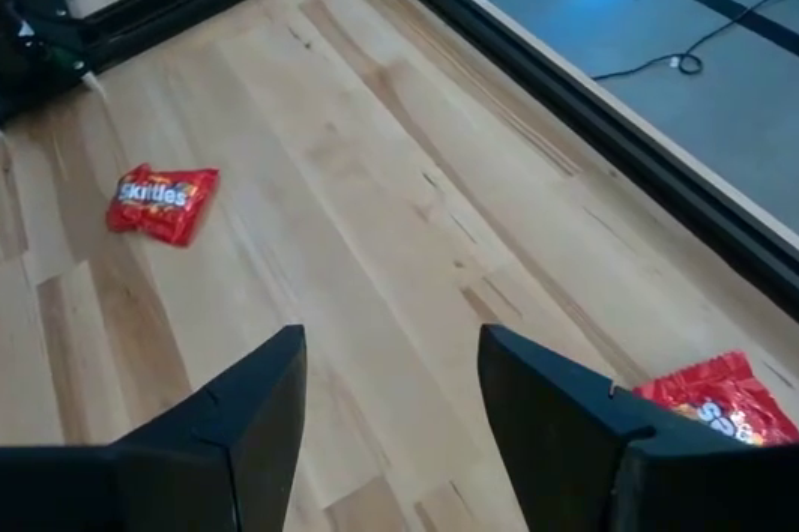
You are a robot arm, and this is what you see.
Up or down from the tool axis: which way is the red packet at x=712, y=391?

down

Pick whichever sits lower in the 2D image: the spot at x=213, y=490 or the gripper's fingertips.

the spot at x=213, y=490

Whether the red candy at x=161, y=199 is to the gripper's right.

no

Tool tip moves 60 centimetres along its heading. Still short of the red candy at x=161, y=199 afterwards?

no

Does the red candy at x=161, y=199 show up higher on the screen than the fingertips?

yes

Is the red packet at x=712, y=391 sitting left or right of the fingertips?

right

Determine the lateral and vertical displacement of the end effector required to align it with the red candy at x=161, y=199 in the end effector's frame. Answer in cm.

16.0 centimetres left, then 3.1 centimetres down

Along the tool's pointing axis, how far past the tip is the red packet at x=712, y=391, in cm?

11.4 centimetres

